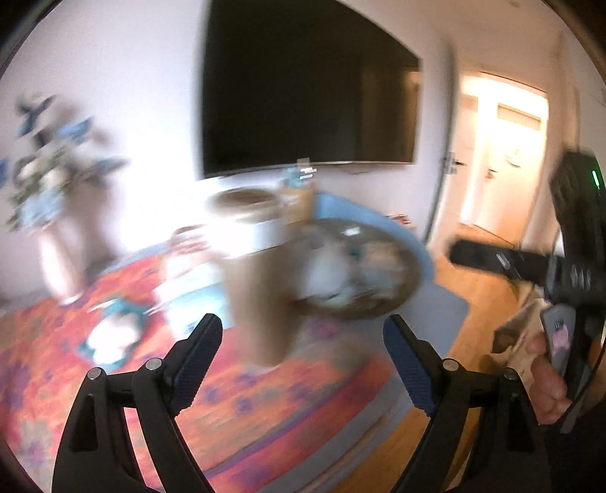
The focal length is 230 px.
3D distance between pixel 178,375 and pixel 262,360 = 19.0 centimeters
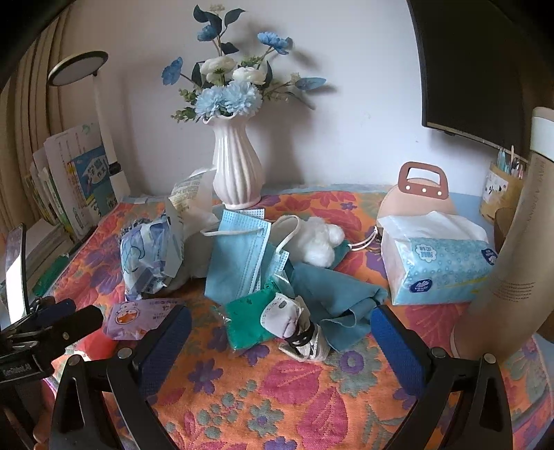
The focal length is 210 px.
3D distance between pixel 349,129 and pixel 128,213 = 51.6 centimeters
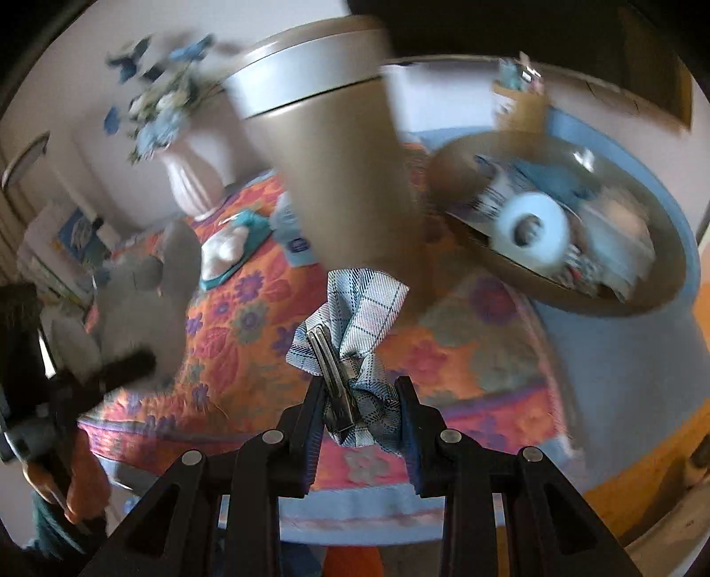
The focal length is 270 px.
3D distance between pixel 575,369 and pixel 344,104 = 22.5 centimeters
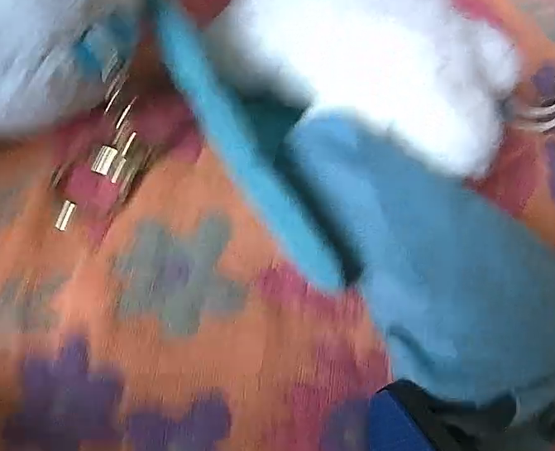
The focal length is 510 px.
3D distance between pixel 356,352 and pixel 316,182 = 4.2 centimeters
